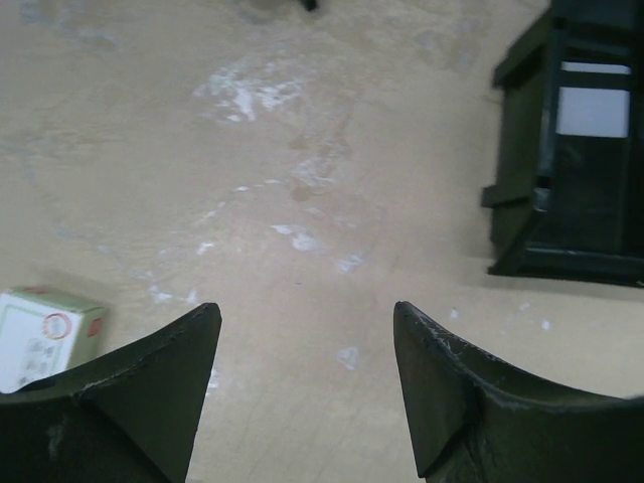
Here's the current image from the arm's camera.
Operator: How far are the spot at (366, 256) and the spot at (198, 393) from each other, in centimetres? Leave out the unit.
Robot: 18.9
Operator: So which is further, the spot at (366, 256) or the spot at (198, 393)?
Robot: spot at (366, 256)
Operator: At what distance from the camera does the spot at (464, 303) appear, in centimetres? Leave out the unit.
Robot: 29.3
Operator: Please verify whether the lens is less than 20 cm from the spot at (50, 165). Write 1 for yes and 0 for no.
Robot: 0
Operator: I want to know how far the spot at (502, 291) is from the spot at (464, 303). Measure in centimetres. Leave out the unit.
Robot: 3.1
